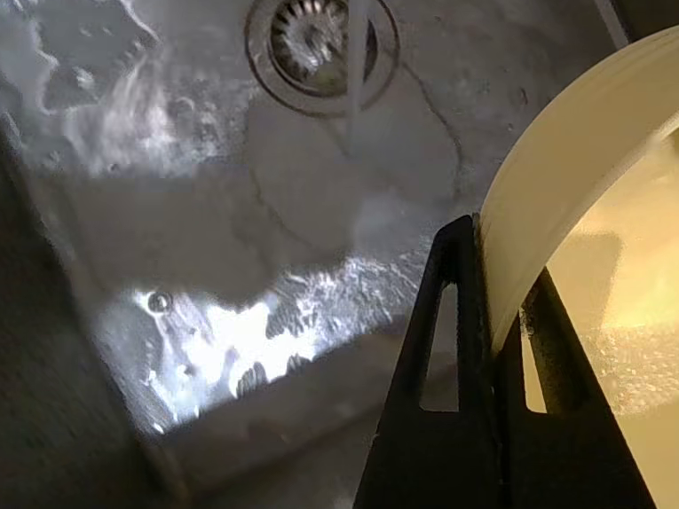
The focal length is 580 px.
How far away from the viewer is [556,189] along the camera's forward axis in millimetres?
99

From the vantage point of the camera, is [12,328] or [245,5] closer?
[12,328]

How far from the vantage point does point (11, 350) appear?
12.90 inches

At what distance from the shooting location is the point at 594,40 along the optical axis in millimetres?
507

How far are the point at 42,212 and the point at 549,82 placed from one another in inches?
16.73

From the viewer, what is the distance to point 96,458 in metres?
0.360

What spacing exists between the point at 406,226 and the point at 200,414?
8.58 inches

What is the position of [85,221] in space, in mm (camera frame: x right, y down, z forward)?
(-189, -25, 468)

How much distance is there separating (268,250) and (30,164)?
0.600 ft

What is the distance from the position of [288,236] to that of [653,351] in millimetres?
342

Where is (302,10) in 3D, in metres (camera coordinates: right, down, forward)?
(-0.029, -0.204, 0.495)

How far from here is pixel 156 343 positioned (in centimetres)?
45.9

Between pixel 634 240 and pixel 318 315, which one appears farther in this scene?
pixel 318 315

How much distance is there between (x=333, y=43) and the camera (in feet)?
1.622

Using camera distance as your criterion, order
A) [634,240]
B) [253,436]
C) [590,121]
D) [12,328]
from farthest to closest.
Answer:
[253,436] → [12,328] → [634,240] → [590,121]

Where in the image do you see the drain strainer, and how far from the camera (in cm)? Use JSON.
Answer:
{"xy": [320, 35], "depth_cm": 49.4}

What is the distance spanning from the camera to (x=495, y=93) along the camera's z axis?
499 millimetres

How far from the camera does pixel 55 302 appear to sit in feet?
1.334
